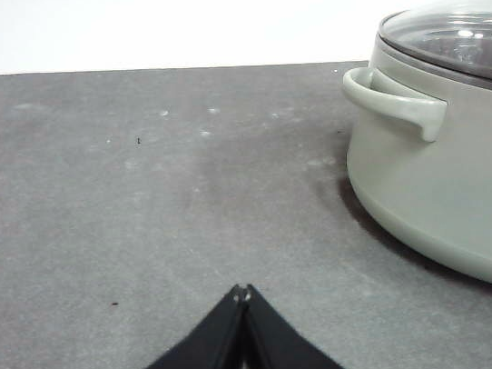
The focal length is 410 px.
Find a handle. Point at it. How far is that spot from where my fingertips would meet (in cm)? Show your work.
Where the fingertips would meet: at (242, 298), depth ≈ 13.3 cm
Handle: at (404, 103), depth ≈ 23.5 cm
Ahead = object depth − fingertip depth = 23.5 − 13.3 = 10.2 cm
Right of the fingertips ≈ 9.2 cm
Down from the fingertips ≈ -9.0 cm
Straight-line distance = √(ahead² + right² + down²) = √(10.2² + 9.2² + (-9.0)²) = 16.4 cm
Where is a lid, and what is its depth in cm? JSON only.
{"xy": [475, 36], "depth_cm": 36.0}
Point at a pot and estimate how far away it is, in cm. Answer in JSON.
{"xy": [437, 155], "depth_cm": 24.7}
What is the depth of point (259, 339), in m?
0.093
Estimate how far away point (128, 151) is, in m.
0.453
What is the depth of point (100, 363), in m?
0.237
